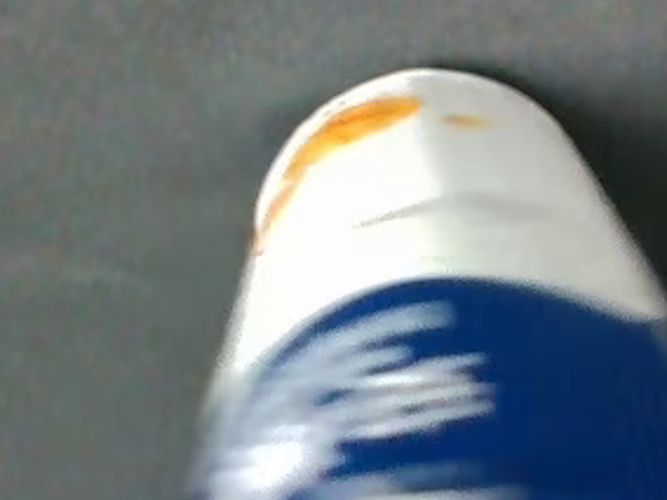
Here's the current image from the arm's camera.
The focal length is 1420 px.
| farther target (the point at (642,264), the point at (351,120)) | The point at (642,264) |
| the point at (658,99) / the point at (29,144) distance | 0.097 metres |
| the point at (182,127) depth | 0.220 metres |
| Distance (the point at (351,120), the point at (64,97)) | 0.050 metres |
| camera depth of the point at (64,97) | 0.218 metres |
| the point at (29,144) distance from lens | 0.220 metres |
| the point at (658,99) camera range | 0.221 metres |
